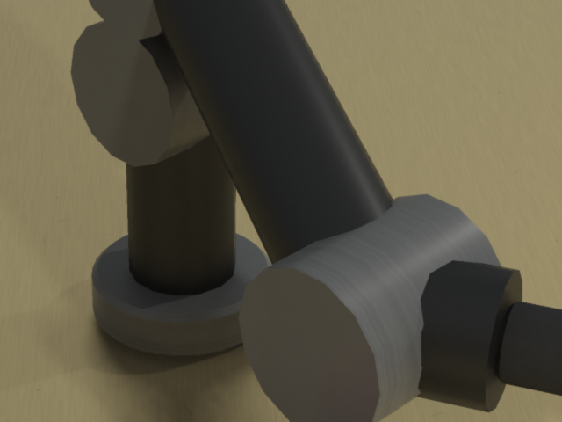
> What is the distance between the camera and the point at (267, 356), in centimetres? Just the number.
88.4
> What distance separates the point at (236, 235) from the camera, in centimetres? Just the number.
123.1
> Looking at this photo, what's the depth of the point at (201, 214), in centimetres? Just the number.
113.2
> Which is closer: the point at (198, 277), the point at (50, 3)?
point at (198, 277)
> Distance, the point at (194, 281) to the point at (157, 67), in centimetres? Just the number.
17.6
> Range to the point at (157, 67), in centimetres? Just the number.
104.6
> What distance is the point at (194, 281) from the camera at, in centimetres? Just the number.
115.7
